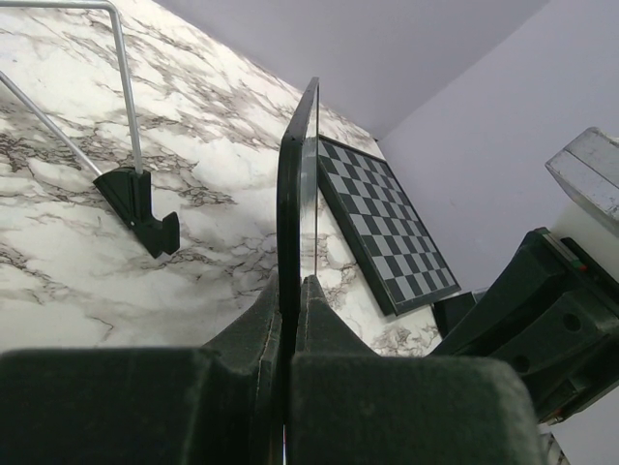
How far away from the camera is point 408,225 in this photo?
71.1 cm

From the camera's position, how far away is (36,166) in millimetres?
260

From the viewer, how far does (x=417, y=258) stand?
652mm

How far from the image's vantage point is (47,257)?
0.768ft

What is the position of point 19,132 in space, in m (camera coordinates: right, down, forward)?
(-0.207, -0.074, 0.265)

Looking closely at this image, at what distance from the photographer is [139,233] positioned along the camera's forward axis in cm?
28.4

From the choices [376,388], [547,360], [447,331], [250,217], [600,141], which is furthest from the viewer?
[447,331]

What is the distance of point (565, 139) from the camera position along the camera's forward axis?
2.402 ft

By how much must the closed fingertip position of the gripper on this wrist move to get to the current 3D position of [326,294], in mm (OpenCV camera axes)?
(23, 46, 285)

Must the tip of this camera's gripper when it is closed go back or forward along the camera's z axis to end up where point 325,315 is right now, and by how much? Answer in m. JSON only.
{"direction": "back", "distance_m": 0.049}

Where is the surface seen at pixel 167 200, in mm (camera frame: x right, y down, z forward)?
(-127, -33, 333)

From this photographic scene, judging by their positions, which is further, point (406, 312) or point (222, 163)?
point (406, 312)

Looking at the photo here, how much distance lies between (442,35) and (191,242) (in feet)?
2.316

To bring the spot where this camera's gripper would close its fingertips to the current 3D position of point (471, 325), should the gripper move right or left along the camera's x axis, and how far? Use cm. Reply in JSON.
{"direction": "right", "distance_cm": 9.4}

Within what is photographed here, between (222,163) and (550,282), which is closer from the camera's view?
(550,282)

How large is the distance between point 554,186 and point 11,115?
2.737 ft

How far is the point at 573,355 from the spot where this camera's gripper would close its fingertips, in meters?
0.129

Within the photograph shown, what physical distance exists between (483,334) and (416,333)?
0.360 m

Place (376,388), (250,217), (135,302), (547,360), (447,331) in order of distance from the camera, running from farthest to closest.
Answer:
(447,331), (250,217), (135,302), (547,360), (376,388)

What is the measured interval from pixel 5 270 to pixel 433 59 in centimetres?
84.5

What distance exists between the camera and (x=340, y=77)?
0.764 m

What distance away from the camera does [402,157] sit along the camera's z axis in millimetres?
953

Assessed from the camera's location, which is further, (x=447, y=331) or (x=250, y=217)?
(x=447, y=331)

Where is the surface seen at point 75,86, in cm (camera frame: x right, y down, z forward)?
(-20.5, -13.0, 32.4)

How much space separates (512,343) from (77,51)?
0.423 m

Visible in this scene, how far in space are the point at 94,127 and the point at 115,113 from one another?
1.31 inches

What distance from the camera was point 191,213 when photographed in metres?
0.346
